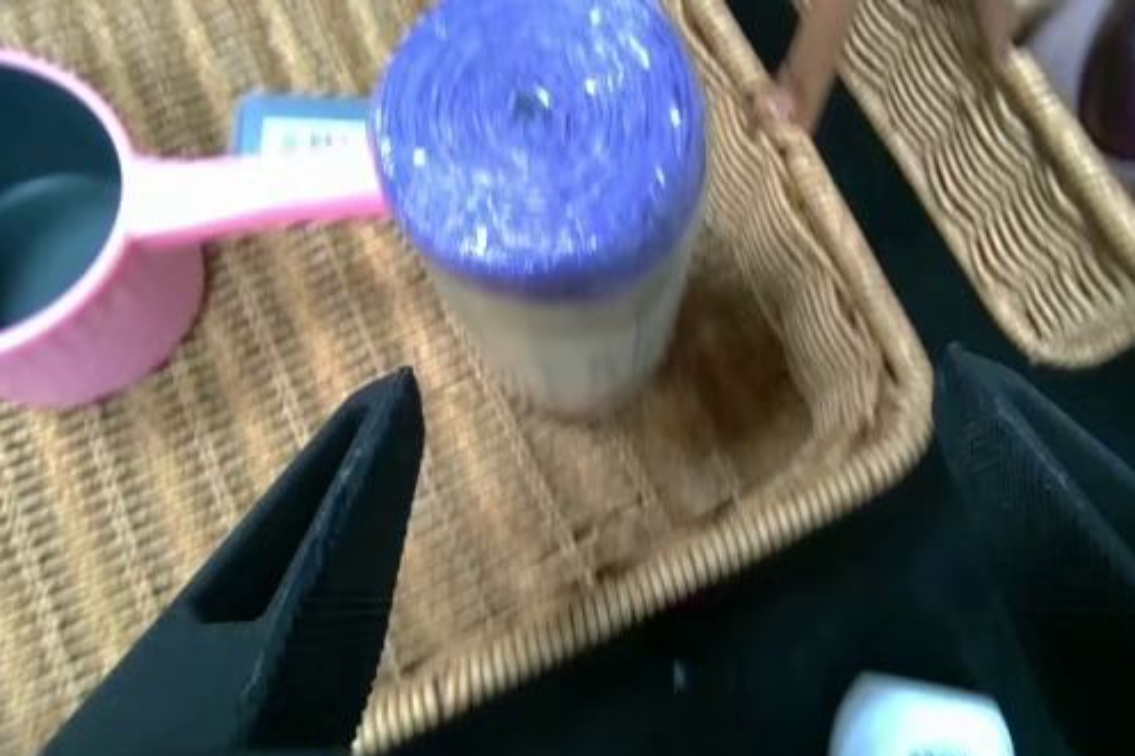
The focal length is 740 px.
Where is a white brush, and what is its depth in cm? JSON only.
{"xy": [923, 743], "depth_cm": 19.2}
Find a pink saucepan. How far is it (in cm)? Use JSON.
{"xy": [17, 252], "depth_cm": 22.8}
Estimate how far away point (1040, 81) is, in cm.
19.2
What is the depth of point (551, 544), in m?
0.22
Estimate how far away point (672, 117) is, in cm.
11.3
